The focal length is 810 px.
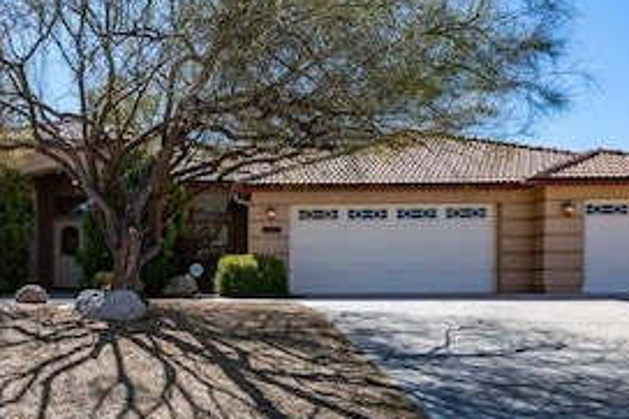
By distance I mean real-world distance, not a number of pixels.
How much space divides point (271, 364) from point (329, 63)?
122 inches

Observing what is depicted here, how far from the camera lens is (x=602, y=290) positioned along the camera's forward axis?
20.4 m

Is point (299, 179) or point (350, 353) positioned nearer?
point (350, 353)

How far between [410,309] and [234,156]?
4.52m

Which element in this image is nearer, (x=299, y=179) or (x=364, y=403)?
(x=364, y=403)

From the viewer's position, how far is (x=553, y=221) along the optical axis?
66.3ft

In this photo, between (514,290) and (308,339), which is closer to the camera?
(308,339)

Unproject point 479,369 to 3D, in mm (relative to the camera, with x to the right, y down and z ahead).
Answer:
(1699, 1675, 8561)

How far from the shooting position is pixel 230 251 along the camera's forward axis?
20171 millimetres

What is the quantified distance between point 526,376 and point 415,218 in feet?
38.6

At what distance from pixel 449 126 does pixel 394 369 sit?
3.52 meters

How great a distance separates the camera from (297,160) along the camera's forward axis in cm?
1248

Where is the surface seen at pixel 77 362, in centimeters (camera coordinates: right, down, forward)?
(-233, 149, 760)

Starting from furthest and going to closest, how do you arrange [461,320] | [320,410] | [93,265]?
[93,265]
[461,320]
[320,410]

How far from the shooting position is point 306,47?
8164mm

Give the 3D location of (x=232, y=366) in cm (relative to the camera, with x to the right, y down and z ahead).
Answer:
(-81, 155, 782)

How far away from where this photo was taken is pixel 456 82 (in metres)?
9.85

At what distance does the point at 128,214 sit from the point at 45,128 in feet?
5.33

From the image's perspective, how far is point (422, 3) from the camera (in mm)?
8853

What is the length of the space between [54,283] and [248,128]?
11.4m

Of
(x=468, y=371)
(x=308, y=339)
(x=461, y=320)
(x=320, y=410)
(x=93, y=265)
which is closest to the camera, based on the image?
(x=320, y=410)

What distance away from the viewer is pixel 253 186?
18930mm

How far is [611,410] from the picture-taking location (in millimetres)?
6991
